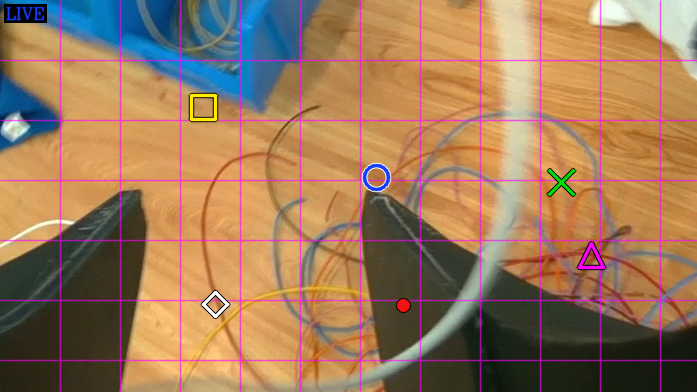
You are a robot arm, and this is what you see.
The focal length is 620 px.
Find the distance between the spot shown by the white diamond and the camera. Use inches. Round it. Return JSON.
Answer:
{"answer_in": 20}
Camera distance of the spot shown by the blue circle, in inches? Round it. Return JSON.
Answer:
{"answer_in": 20}
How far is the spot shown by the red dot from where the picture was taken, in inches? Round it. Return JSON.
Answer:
{"answer_in": 4}
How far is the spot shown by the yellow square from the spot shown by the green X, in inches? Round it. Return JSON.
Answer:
{"answer_in": 12}
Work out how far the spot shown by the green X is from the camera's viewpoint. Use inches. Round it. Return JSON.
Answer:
{"answer_in": 19}
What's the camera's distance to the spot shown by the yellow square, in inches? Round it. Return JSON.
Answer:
{"answer_in": 21}
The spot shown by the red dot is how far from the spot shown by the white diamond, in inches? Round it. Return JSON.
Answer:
{"answer_in": 16}
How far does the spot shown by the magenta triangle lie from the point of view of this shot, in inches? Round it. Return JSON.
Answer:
{"answer_in": 19}
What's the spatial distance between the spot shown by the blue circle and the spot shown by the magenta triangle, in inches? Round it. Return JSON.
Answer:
{"answer_in": 6}
